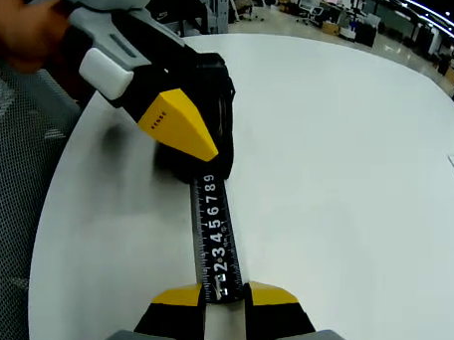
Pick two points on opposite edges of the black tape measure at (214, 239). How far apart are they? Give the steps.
Physical span ≈ 2.5 cm
Endpoints: (194, 243), (233, 236)
Span in the image = sqrt((233 - 194)^2 + (243 - 236)^2) = 40 px
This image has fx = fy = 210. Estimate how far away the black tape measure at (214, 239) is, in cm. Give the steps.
Distance = focal length * physical span / span in the image = 210 * 2.5 / 40 = 13.1 cm
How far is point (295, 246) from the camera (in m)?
0.14
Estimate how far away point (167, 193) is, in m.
0.17
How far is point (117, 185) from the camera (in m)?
0.17
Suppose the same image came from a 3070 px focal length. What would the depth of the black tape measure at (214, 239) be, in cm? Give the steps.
Distance = focal length * physical span / span in the image = 3070 * 2.5 / 40 = 191.9 cm
